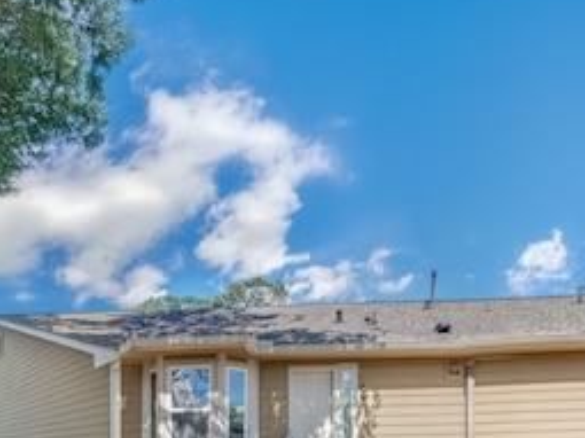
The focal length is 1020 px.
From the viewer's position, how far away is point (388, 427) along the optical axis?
16.3m

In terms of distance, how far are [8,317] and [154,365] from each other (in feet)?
23.3

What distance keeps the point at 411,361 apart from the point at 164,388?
13.1 feet

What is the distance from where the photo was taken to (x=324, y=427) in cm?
1646

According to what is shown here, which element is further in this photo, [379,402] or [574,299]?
[574,299]

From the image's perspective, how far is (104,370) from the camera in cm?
1699

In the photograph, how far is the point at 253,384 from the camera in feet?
53.8

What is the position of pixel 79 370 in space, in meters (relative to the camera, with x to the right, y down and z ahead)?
(-3.81, 2.71, 18.07)

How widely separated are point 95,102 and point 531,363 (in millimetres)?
8183

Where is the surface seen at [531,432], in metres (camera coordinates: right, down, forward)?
(3.72, 3.33, 15.76)

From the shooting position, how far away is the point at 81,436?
17.7 m

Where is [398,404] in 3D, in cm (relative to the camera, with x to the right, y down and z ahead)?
(170, 300, 1634)

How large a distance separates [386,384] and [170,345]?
12.0 ft

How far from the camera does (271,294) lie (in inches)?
1702

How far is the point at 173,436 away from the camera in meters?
15.9

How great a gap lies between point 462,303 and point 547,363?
13.2ft

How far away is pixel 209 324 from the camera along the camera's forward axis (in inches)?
753

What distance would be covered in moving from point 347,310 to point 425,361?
3.50 metres

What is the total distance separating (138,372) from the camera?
54.0 feet
